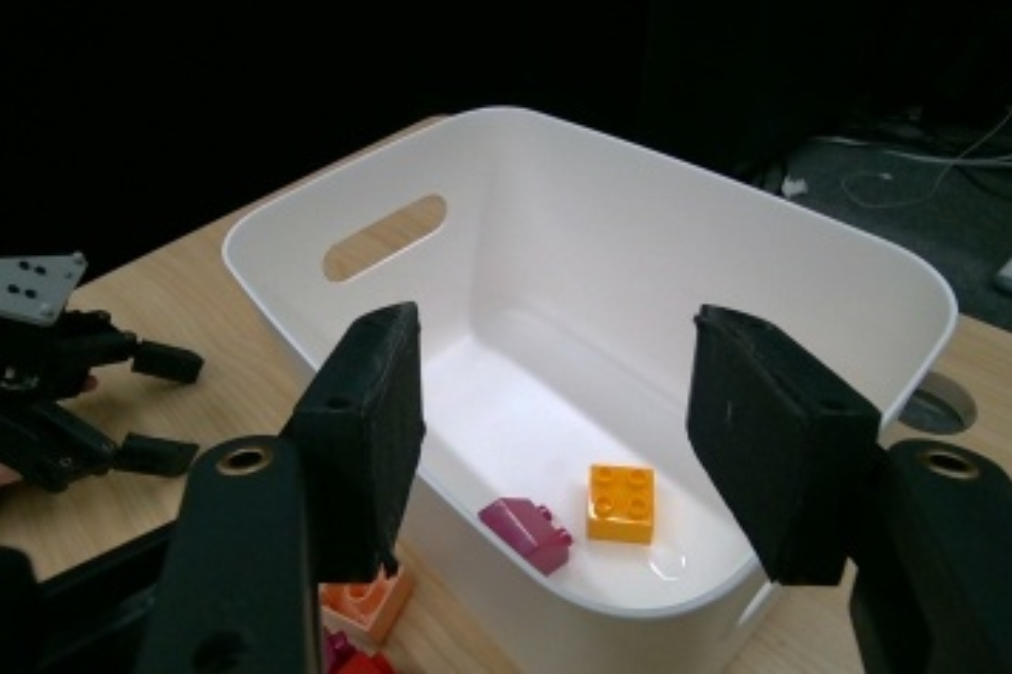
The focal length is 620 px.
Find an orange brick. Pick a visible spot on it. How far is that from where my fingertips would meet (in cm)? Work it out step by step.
Where the fingertips would meet: pixel (556, 368), depth ≈ 11.2 cm
Orange brick: pixel (621, 482), depth ≈ 30.4 cm
Forward = object depth − fingertip depth = 30.4 − 11.2 = 19.2 cm
Right of the fingertips ≈ 4.7 cm
Down from the fingertips ≈ 6.7 cm
Total distance = √(forward² + right² + down²) = √(19.2² + 4.7² + 6.7²) = 20.9 cm
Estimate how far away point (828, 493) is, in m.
0.073
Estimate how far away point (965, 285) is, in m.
1.291
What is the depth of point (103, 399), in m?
0.423
